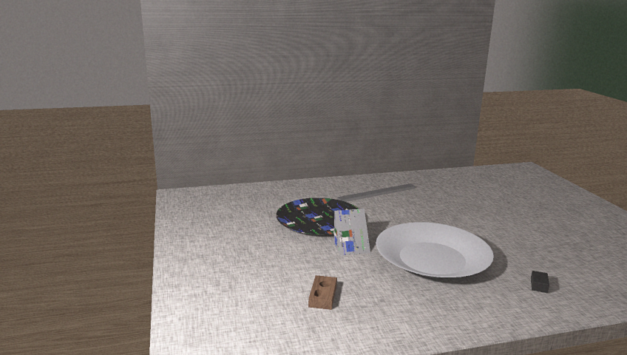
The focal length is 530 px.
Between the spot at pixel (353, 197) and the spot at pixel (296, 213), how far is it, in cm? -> 13.9
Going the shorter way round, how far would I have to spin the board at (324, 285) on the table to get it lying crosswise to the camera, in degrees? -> 81
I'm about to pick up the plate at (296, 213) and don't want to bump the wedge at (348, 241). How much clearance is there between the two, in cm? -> 1.1
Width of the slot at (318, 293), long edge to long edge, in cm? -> 1.0
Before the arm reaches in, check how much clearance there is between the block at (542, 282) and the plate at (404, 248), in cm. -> 6.0
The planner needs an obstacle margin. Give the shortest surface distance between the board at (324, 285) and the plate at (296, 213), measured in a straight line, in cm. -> 14.2
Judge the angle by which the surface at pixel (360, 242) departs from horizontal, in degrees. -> 53
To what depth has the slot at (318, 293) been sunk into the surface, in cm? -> 0.9
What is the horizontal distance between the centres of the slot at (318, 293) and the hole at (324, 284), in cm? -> 2.6
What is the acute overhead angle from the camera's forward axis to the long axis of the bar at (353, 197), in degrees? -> 62
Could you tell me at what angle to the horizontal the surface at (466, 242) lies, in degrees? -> 30
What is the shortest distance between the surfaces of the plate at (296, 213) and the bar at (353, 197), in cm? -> 1.6
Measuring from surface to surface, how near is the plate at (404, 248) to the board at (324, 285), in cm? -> 9.0
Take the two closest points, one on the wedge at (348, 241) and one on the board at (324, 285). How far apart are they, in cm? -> 9.4
